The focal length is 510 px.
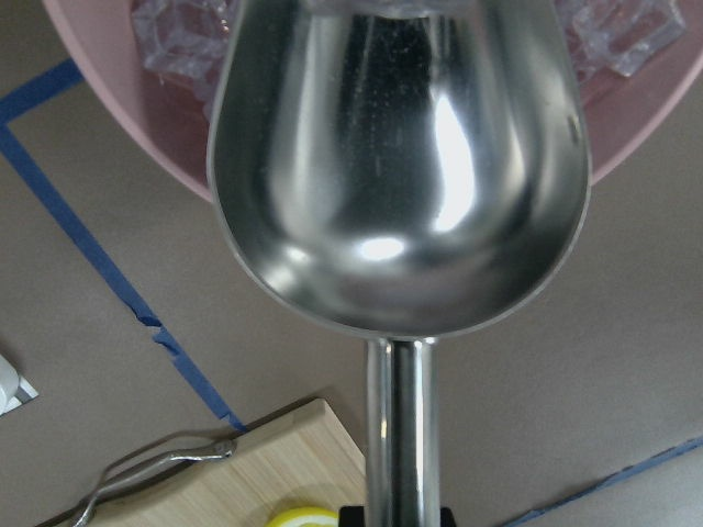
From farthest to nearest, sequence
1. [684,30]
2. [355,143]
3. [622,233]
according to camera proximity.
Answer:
1. [622,233]
2. [684,30]
3. [355,143]

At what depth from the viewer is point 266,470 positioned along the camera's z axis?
1.031ft

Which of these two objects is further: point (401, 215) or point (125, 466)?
point (125, 466)

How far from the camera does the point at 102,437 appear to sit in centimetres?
30.7

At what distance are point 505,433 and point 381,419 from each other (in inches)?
10.66

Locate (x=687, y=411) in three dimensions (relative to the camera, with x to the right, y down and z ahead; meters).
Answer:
(0.236, 0.105, 0.357)

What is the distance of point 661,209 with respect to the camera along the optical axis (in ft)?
0.94

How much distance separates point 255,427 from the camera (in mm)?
317

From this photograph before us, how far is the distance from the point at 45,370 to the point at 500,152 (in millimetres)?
278

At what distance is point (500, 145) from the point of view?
0.393ft

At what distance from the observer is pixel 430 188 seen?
0.12m

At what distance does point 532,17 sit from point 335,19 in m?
0.05

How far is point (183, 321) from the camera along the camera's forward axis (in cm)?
28.1

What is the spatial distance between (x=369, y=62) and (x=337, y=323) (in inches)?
2.34

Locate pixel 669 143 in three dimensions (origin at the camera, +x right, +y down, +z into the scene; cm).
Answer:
(16.8, -6.3, 26.9)

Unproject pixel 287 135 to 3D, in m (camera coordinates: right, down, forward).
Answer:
(-0.015, -0.029, 0.117)

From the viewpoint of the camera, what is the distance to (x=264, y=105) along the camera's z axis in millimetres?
118

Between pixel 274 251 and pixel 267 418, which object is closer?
pixel 274 251

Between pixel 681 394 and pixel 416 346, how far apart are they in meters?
0.33

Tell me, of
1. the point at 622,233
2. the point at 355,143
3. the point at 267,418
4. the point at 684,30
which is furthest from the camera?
the point at 267,418

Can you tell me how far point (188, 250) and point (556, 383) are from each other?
0.24 metres

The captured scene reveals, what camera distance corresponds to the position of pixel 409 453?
0.10 meters

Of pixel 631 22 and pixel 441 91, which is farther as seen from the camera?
pixel 631 22
